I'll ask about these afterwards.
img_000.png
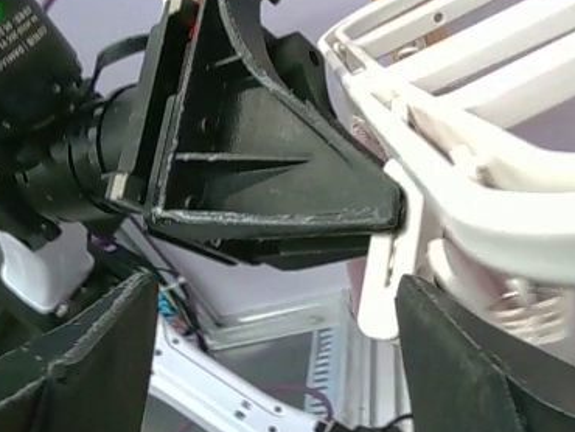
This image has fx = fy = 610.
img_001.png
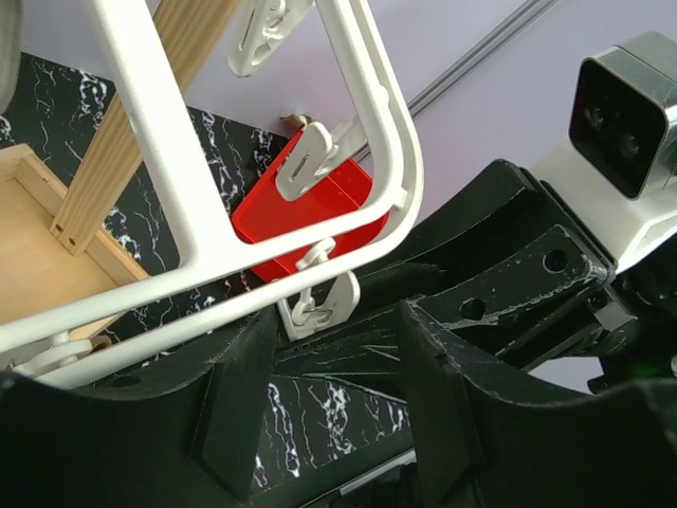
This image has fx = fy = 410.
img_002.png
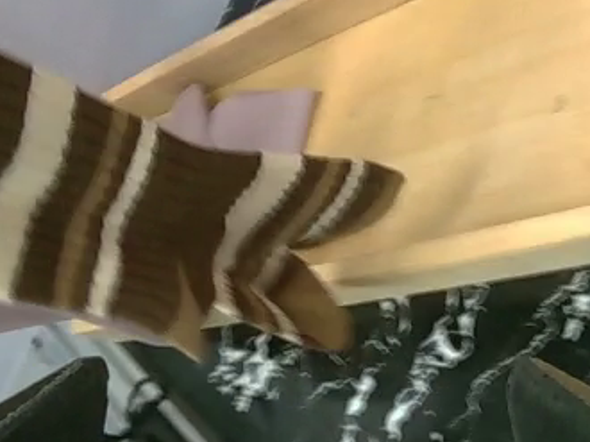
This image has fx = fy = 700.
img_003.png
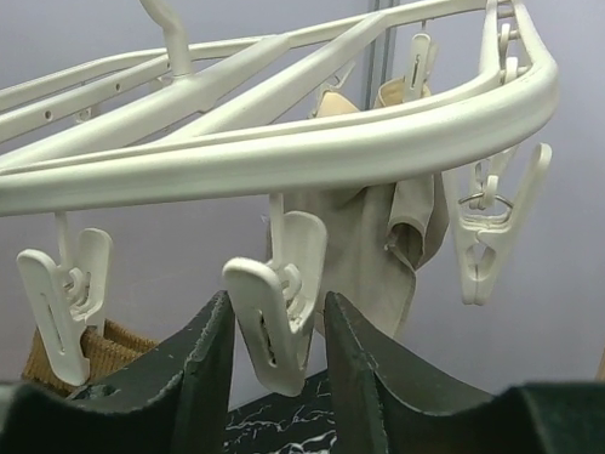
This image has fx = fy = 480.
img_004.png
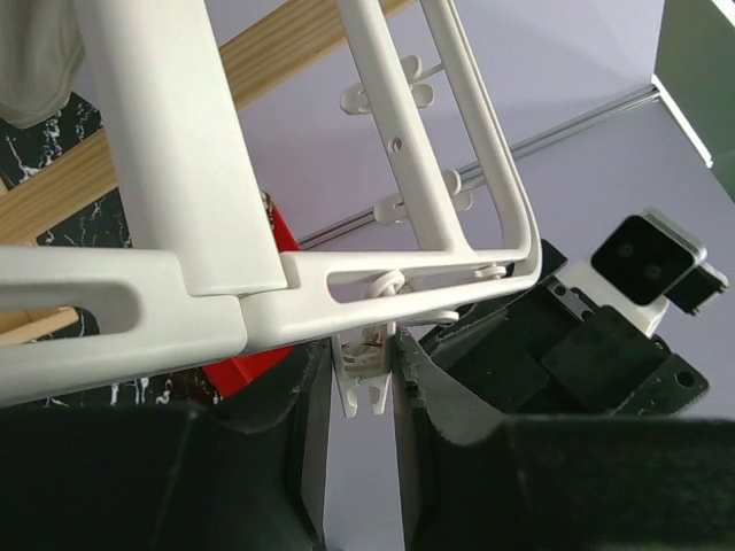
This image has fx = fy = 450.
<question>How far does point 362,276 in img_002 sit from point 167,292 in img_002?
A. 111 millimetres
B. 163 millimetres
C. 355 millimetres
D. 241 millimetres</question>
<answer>B</answer>
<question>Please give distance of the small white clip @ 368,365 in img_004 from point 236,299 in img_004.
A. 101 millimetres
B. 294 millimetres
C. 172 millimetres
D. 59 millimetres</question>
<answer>D</answer>
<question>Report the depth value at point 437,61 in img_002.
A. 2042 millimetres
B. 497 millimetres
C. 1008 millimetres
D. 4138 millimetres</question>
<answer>B</answer>
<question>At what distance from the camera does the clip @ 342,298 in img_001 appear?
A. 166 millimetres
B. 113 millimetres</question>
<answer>A</answer>
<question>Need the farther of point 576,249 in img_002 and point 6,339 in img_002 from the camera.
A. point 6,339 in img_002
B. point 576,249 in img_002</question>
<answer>A</answer>
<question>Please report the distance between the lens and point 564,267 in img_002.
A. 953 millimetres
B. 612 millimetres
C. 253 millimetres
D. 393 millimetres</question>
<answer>D</answer>
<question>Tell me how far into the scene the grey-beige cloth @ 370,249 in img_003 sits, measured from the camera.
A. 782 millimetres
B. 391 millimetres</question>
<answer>B</answer>
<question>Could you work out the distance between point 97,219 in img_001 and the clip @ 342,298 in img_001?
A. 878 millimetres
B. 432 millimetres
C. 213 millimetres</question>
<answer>B</answer>
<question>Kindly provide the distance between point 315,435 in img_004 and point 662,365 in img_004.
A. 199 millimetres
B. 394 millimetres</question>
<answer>A</answer>
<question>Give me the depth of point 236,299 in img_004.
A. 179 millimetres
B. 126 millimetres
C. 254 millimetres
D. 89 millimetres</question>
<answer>D</answer>
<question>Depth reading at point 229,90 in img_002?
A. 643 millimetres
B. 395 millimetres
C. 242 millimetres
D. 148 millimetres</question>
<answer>A</answer>
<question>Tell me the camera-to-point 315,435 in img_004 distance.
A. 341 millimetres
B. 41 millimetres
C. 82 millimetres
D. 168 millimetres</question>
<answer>C</answer>
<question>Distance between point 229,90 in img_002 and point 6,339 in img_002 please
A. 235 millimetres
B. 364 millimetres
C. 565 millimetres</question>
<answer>B</answer>
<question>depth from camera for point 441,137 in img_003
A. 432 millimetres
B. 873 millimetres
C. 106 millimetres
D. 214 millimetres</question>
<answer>C</answer>
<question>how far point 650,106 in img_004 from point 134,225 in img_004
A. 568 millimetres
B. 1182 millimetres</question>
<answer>B</answer>
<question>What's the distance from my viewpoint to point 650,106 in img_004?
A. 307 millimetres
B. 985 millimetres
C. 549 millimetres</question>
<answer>B</answer>
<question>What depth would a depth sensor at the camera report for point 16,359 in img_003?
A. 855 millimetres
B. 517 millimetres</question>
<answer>B</answer>
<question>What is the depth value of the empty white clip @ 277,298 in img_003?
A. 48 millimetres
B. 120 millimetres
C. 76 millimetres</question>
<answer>B</answer>
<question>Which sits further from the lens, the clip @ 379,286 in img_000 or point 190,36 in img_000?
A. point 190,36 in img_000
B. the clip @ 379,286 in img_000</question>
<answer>A</answer>
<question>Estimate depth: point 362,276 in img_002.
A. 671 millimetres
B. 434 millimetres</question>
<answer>B</answer>
